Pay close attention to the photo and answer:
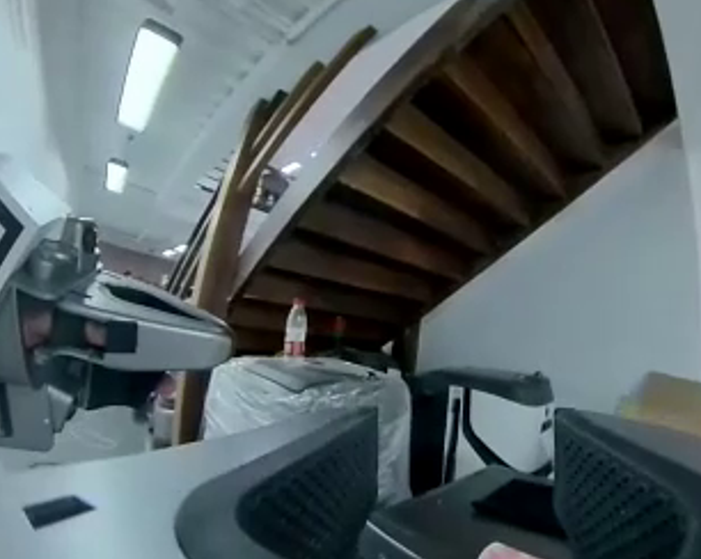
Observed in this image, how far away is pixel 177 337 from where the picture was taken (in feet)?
0.694

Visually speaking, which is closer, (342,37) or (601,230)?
(342,37)

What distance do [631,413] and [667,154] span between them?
1.406 metres

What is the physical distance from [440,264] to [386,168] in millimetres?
766

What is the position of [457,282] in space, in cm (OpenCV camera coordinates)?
(65.7, 3.0, 210.7)

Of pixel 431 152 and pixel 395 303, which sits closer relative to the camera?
pixel 431 152

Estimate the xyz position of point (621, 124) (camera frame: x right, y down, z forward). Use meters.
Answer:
(1.312, -0.775, 1.245)

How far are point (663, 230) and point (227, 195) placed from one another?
2208mm

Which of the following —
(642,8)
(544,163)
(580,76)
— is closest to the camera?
(642,8)

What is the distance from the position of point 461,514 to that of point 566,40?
1552mm

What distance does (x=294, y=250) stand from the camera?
167.3 cm

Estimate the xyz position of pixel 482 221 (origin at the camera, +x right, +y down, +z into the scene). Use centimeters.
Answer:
(71.3, -31.9, 178.7)

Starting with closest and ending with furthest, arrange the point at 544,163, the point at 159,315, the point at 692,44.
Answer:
the point at 159,315 < the point at 692,44 < the point at 544,163

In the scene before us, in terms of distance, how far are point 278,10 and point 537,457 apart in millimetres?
2353

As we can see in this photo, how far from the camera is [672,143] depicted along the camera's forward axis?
121.2 cm

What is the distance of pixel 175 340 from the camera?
211mm

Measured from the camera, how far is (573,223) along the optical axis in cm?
160.8

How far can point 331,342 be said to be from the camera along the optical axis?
7.138 ft

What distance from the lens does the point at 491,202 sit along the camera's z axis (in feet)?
4.955

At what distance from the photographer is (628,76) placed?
107.6 cm

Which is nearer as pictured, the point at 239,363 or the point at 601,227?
the point at 239,363

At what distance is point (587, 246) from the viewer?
1.543 metres

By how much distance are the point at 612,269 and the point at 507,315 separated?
2.187ft
